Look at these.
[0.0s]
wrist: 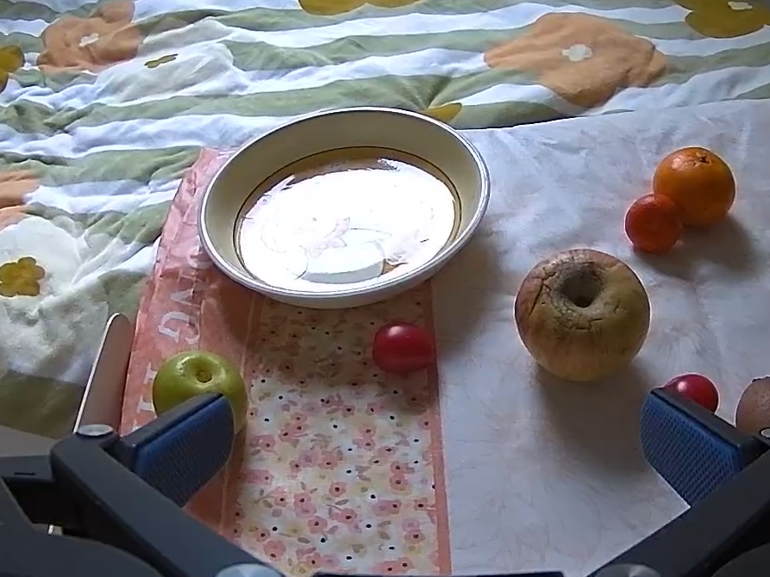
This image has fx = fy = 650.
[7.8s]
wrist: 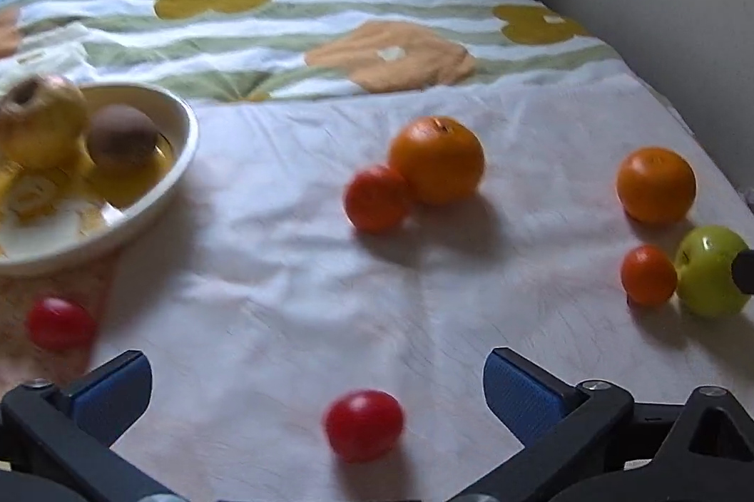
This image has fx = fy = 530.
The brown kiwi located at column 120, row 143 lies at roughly 13 inches from the camera.
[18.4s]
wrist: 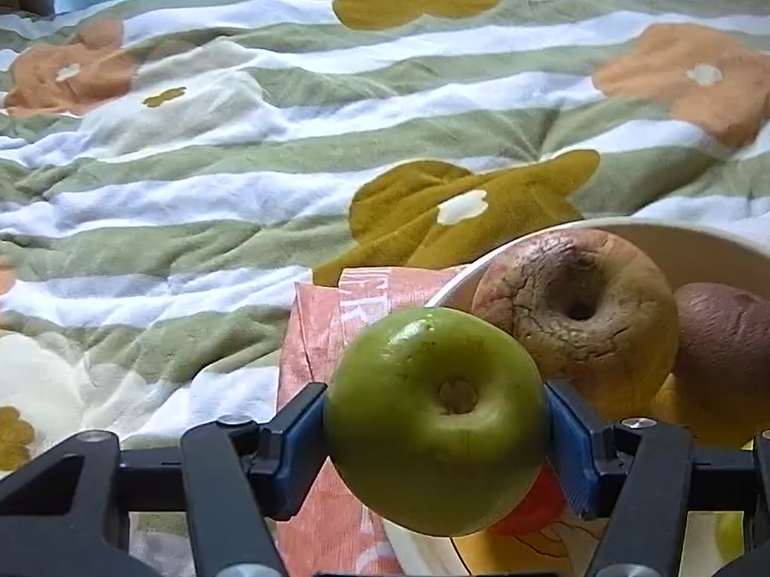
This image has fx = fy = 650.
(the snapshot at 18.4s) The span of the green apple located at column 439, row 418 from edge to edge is 2 inches.
